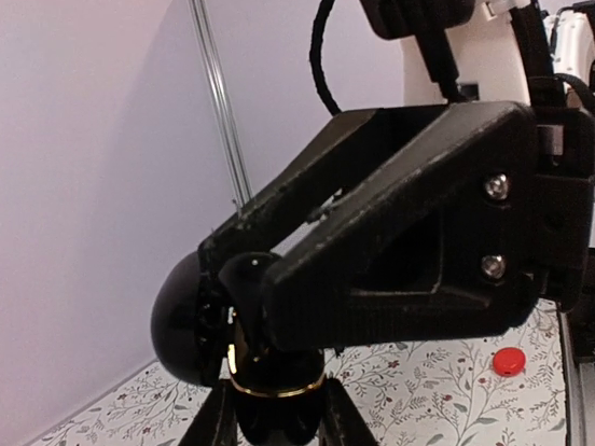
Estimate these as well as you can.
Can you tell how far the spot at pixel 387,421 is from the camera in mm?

413 mm or so.

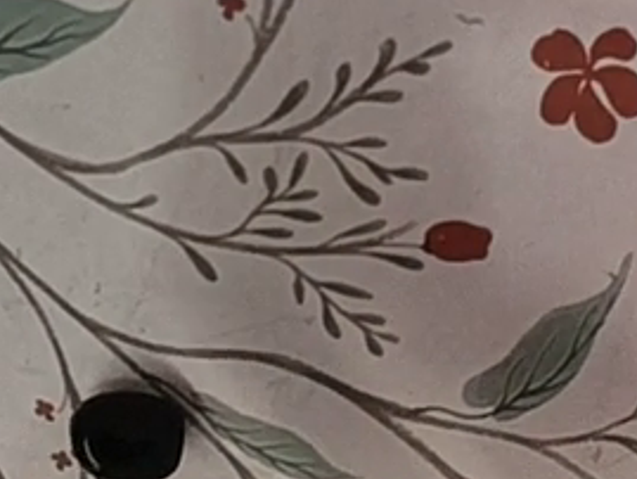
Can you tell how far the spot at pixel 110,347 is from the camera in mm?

127 mm or so.

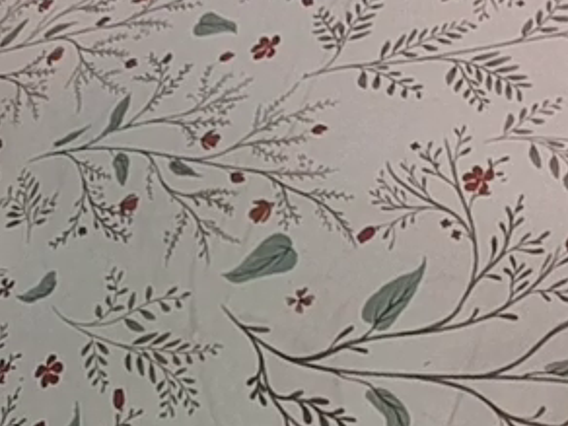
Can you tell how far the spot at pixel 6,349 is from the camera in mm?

322 mm or so.

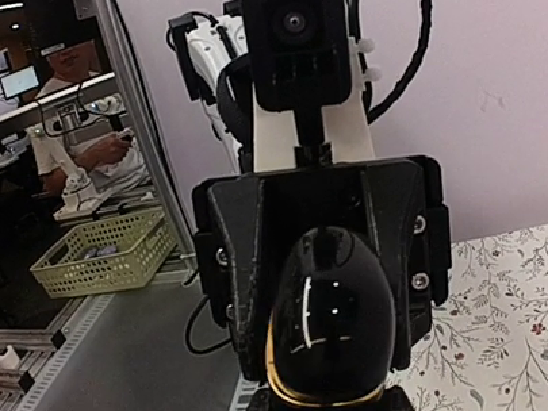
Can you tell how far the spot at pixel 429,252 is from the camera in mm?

181 mm or so.

